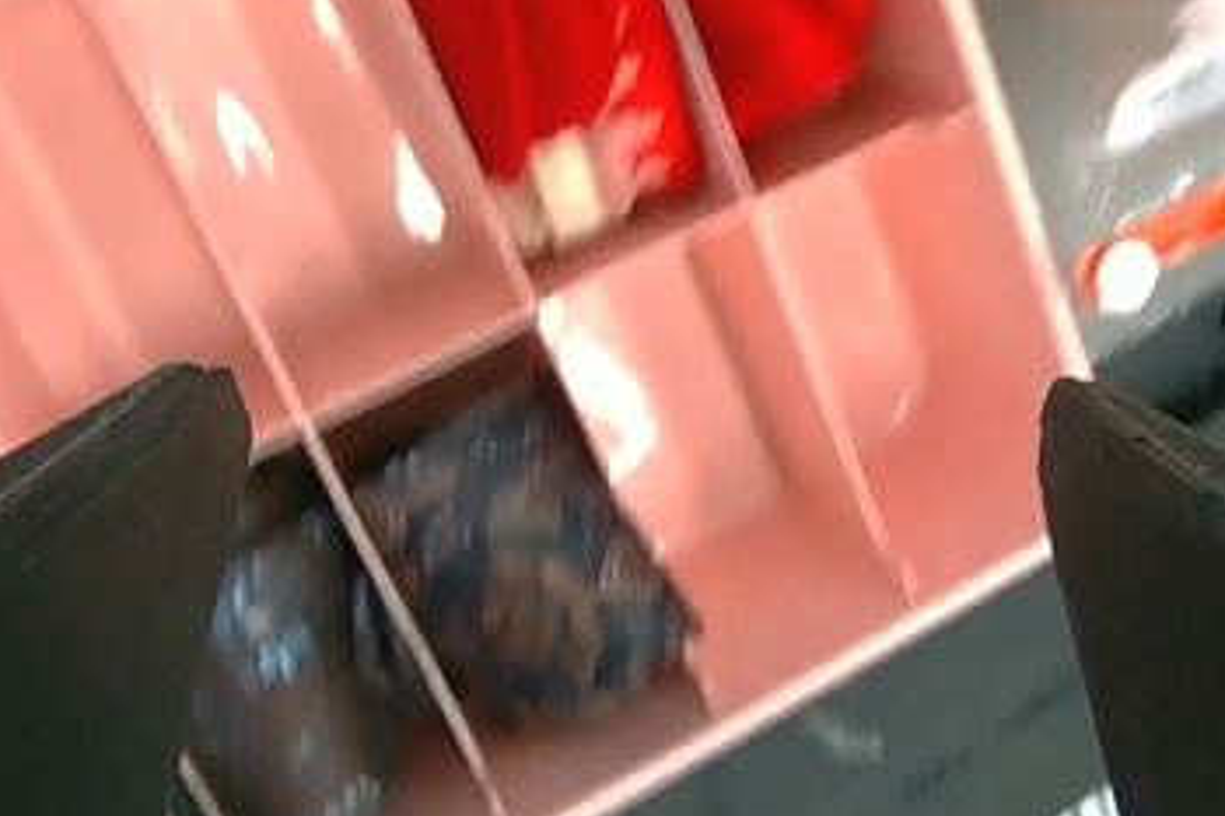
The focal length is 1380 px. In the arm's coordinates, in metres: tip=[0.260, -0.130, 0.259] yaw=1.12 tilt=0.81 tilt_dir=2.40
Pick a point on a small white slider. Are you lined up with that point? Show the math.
Small white slider: pixel (1128, 271)
Where the gripper would land, going straight down: (393, 201)
Gap right in the picture ≈ 0.244 m
Gap up in the picture ≈ -0.032 m
Picture right, in the arm's axes = (cos(yaw), sin(yaw)) = (cos(1.12), sin(1.12)) = (0.436, 0.900)
Picture up, in the arm's axes = (-sin(yaw), cos(yaw)) = (-0.900, 0.436)
Move = gap right · picture right + gap up · picture up = 0.244 · (0.436, 0.900) + (-0.032) · (-0.900, 0.436) = (0.135, 0.206) m
Target = tip + move = (0.260, -0.130) + (0.135, 0.206) = (0.395, 0.076) m
Distance to move = √(0.135² + 0.206²) = 0.246 m
Lined up (within 0.02 m)? 0.246 ≥ 0.02, so no
